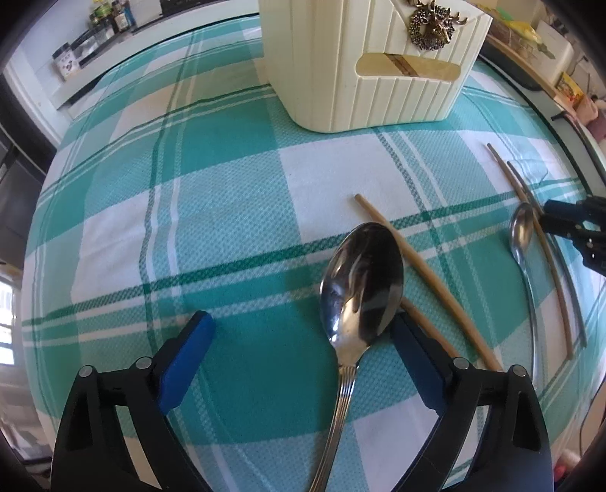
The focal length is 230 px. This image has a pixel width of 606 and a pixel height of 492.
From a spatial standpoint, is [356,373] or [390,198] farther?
[390,198]

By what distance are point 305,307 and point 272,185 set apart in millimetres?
75

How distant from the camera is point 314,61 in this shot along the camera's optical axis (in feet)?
0.330

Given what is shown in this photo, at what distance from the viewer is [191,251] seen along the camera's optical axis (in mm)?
124

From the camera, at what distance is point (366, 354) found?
10.6 cm

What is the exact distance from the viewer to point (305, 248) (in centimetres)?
12.4

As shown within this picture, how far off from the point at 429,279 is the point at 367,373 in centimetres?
6.0

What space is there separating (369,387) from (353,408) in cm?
1.4

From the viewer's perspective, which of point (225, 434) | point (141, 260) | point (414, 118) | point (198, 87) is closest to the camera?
point (225, 434)

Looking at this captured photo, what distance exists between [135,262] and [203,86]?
0.193 metres

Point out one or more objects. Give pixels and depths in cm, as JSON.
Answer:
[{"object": "large steel spoon", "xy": [361, 279], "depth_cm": 9.8}]

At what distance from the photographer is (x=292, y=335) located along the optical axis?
109mm

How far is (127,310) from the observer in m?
0.111

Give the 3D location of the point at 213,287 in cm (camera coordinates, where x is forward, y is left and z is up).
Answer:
(11.7, 4.6, -2.0)

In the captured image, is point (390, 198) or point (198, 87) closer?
point (390, 198)

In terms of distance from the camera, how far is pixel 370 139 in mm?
153

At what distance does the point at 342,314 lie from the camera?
0.319 feet

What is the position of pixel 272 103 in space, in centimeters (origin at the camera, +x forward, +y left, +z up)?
(16.9, 2.4, 12.5)
